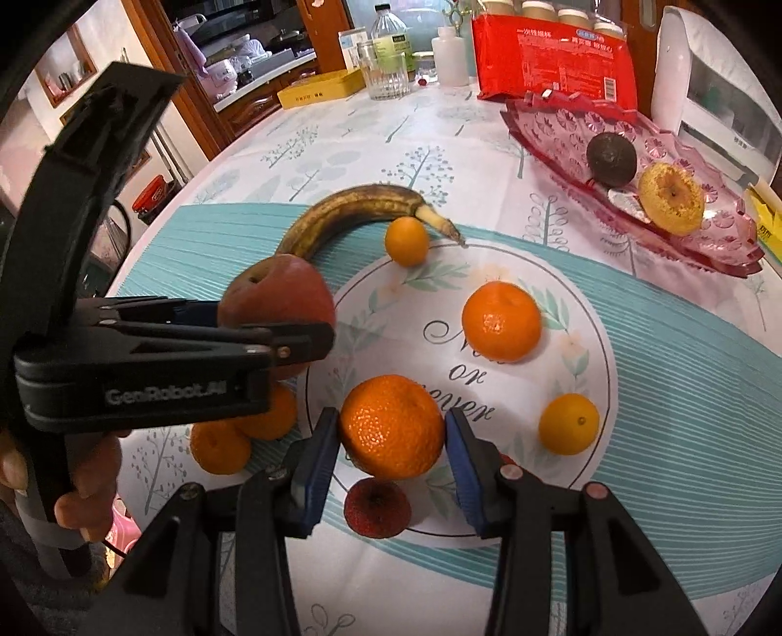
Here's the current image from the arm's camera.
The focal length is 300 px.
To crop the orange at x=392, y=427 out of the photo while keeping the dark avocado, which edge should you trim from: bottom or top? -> bottom
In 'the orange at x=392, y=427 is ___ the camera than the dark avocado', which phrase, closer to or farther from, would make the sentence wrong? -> farther from
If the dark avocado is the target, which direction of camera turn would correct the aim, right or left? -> right
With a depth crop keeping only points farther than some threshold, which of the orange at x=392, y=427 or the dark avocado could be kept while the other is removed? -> the dark avocado
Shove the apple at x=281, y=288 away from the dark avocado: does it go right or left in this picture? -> left
